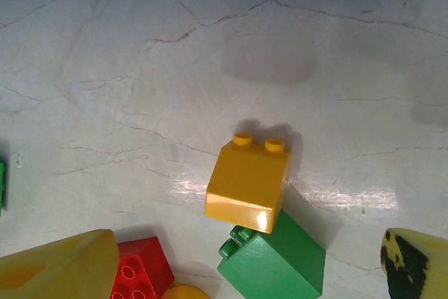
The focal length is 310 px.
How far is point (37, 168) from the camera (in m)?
0.21
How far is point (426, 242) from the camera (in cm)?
7.8
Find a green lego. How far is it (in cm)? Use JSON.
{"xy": [275, 268], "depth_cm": 13.4}
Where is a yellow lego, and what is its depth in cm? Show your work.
Position in the image: (246, 187)
Edges: (237, 225), (258, 144)
Apparent size = sqrt((258 - 237)**2 + (225 - 144)**2) = 84 px
Real size ~ 4.0 cm
Distance from the camera = focal length * real size / apparent size = 310 * 4.0 / 84 = 14.8 cm
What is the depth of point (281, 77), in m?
0.14
